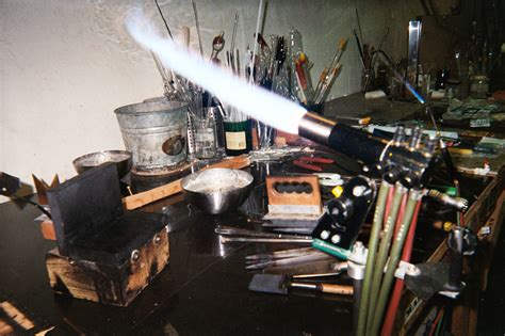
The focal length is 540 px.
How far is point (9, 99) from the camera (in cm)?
131.5
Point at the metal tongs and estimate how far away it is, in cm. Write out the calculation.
Location: (296, 262)
Edge pixels: (245, 260), (346, 265)
Apparent span = sqrt((346 - 245)**2 + (265 - 260)**2) = 101 px
Real span ~ 18.2 cm
Distance = focal length * real span / apparent span = 540 * 18.2 / 101 = 97.3 cm
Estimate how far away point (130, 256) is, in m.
0.88
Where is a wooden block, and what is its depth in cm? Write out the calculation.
Location: (109, 274)
Edge pixels: (50, 284), (167, 262)
Apparent span = sqrt((167 - 50)**2 + (284 - 262)**2) = 119 px
Real span ~ 19.8 cm
Distance = focal length * real span / apparent span = 540 * 19.8 / 119 = 89.8 cm
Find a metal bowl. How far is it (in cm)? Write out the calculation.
Location: (217, 189)
Edge pixels: (183, 191), (251, 187)
Apparent span = sqrt((251 - 183)**2 + (191 - 187)**2) = 68 px
Real span ~ 15.0 cm
Distance = focal length * real span / apparent span = 540 * 15.0 / 68 = 119.1 cm
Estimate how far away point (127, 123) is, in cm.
135.6
